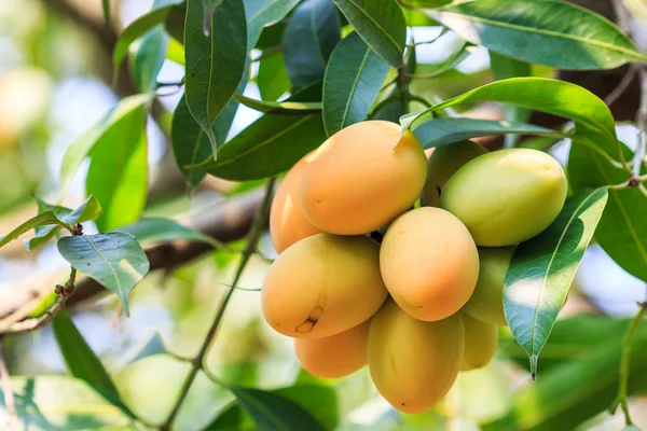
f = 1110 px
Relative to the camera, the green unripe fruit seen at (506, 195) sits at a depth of 0.49 m.
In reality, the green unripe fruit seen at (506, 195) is 0.04 m wide.
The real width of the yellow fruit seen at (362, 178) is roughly 0.05 m.
